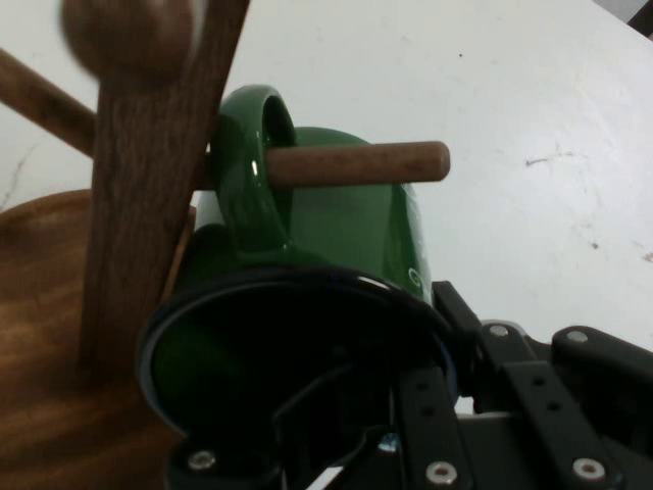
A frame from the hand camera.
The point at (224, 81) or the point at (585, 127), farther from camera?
point at (585, 127)
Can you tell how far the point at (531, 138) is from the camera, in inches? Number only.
17.7
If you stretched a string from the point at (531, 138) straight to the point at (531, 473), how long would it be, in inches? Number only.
15.2
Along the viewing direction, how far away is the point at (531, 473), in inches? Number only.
4.0
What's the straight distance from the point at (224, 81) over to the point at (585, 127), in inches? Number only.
17.0
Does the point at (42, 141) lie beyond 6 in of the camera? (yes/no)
Yes.
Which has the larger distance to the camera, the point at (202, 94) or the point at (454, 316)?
point at (454, 316)
